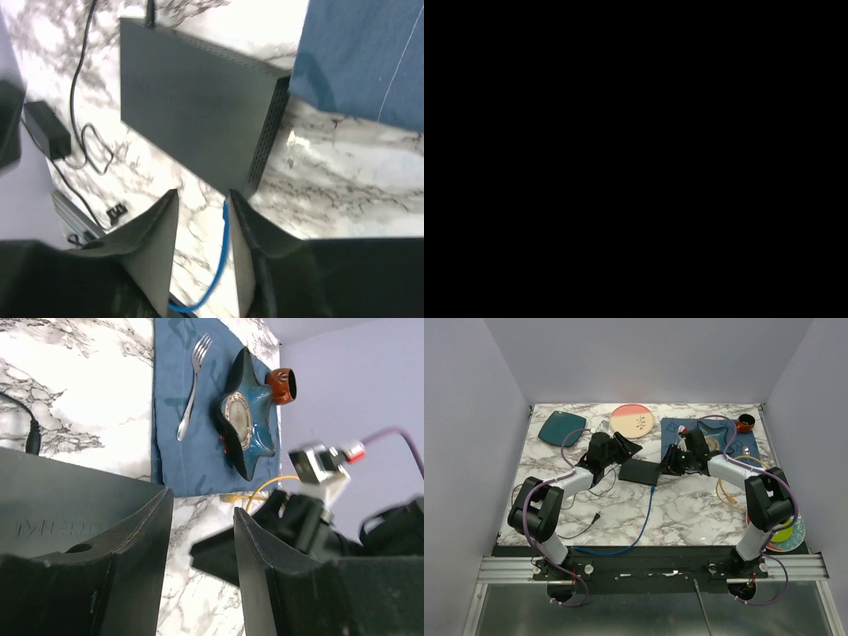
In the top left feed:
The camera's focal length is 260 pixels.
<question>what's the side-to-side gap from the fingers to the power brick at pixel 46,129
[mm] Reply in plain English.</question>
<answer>Lining my fingers up with the power brick at pixel 46,129 takes a sideways move of 279 mm to the left.</answer>
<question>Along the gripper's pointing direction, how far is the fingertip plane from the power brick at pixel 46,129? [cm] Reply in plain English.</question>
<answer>Ignoring sideways offset, the power brick at pixel 46,129 is ahead of the fingertips along the gripper's pointing direction by 24.7 cm.</answer>
